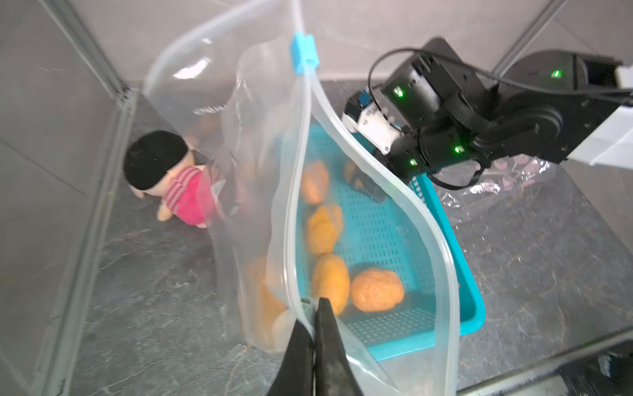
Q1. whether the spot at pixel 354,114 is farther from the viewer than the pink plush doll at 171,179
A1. no

